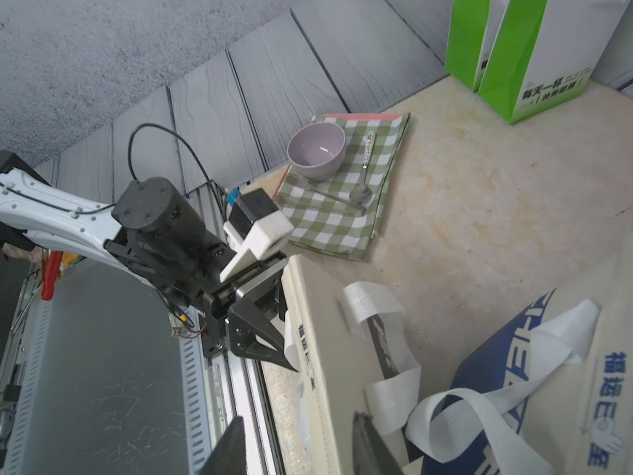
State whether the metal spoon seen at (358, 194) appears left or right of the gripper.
right

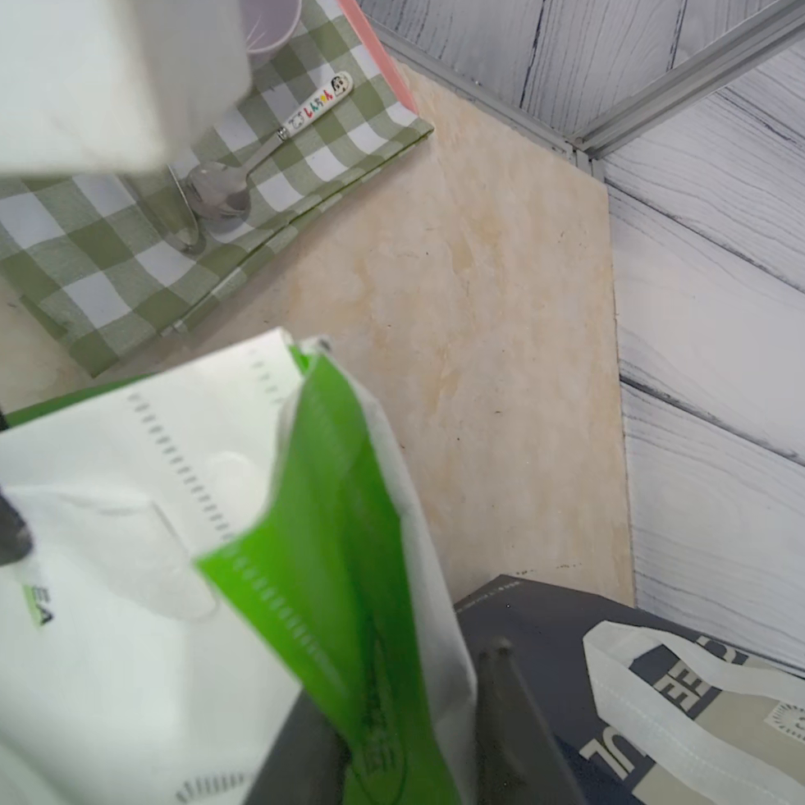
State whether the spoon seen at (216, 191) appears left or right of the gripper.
left

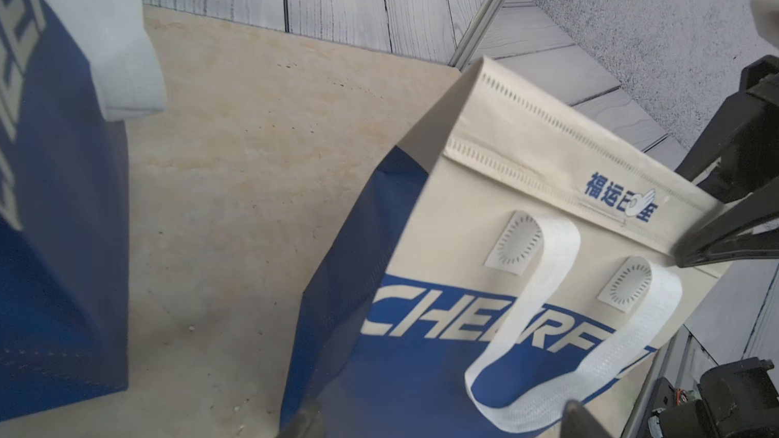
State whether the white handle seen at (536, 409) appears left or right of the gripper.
right

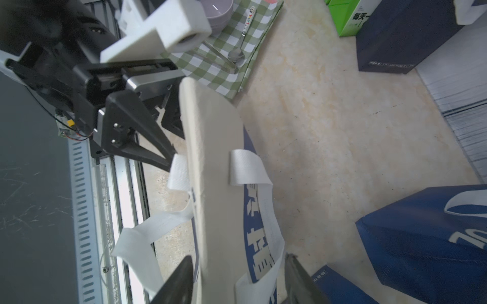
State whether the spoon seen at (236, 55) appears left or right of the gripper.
left

